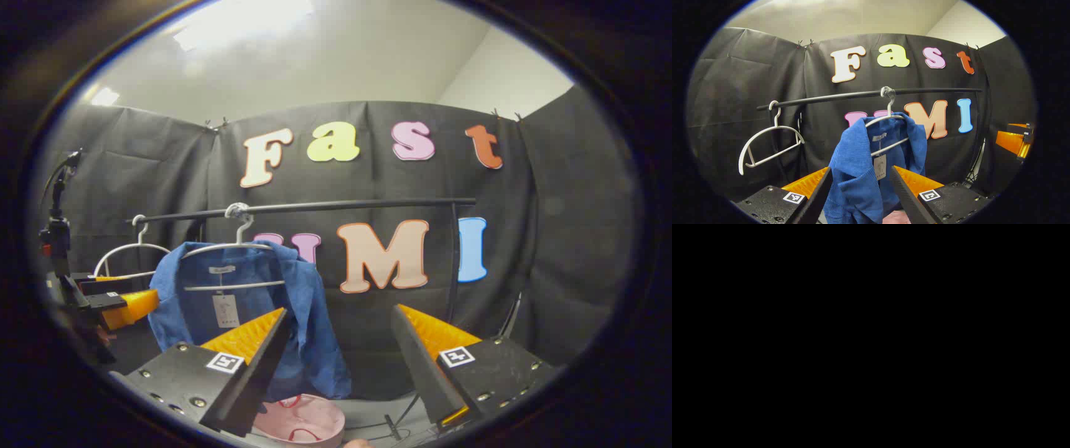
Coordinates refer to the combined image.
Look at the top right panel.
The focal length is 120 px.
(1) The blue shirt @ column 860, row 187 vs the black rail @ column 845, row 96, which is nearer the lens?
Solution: the blue shirt
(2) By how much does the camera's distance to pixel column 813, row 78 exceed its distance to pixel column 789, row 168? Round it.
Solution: roughly 24 centimeters
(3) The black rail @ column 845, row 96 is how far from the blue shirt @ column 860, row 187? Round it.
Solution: roughly 23 centimeters
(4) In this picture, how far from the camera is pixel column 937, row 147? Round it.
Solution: roughly 68 centimeters
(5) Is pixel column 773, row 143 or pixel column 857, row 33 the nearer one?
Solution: pixel column 773, row 143
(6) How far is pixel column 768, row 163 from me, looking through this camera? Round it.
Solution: roughly 38 centimeters
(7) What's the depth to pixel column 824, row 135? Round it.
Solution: roughly 72 centimeters
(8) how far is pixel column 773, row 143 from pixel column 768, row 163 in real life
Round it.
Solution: roughly 37 centimeters
